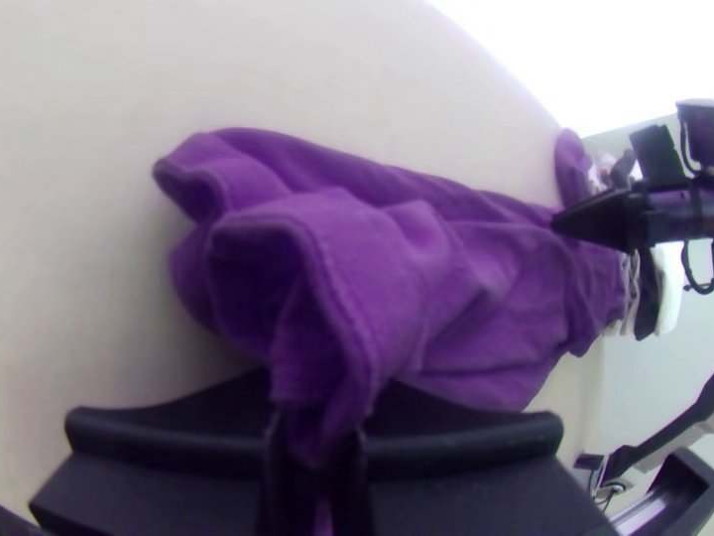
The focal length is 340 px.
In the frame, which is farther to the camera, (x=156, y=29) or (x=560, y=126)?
(x=560, y=126)

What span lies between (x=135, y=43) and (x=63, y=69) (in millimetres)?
34

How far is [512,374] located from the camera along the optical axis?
21.3 cm

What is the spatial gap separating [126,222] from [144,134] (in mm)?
35

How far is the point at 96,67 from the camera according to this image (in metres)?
0.088

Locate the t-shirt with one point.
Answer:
[416,269]

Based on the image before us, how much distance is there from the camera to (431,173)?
213 mm

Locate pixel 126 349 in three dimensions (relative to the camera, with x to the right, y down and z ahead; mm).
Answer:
(-74, 27, 91)

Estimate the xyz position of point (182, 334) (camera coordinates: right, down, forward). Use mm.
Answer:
(-59, 23, 104)

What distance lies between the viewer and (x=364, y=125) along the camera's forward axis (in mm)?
178

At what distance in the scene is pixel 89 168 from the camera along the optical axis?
0.088 meters

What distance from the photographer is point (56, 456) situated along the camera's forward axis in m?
0.066

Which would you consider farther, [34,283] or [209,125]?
[209,125]

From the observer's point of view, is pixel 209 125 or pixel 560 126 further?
pixel 560 126

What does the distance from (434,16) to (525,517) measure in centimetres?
39.5

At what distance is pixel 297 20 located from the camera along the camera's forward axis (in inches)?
6.24

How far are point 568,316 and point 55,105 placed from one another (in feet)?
1.325

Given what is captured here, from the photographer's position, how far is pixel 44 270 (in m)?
0.075
